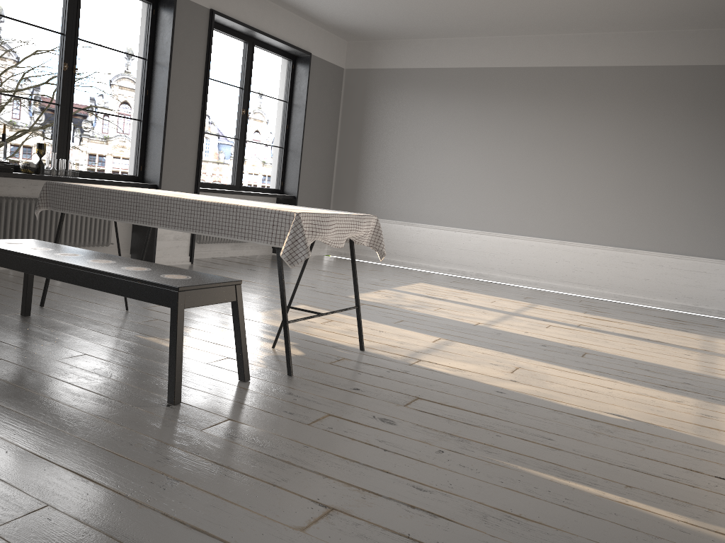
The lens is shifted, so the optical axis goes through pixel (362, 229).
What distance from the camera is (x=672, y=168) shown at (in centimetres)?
676

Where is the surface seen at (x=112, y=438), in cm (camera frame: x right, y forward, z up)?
(-83, 209, -70)

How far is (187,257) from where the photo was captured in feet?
21.3

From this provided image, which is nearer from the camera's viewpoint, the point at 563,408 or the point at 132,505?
the point at 132,505

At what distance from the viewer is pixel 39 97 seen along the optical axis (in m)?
37.4

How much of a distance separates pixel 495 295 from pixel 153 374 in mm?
4344

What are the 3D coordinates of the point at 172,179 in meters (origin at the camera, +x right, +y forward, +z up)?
(-1.88, 6.21, 0.49)

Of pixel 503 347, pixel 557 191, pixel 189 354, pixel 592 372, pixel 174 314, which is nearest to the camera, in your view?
pixel 174 314

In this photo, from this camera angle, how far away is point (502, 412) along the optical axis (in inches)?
109

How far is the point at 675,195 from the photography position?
6.75 m

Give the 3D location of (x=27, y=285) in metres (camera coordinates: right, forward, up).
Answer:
(-1.91, 3.57, -0.32)

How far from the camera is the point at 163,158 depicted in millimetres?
6025

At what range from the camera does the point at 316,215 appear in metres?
3.05

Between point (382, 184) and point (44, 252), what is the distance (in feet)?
18.8

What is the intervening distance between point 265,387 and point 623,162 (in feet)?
18.3

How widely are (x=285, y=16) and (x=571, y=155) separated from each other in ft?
12.3

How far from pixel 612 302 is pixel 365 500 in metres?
5.66

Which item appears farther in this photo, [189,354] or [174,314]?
[189,354]

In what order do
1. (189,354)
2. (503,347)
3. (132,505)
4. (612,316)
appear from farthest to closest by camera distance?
(612,316)
(503,347)
(189,354)
(132,505)

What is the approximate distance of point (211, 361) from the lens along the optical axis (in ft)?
10.2

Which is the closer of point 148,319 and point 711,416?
point 711,416

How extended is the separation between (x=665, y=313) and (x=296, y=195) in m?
4.47

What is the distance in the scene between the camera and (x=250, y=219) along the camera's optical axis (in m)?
3.04
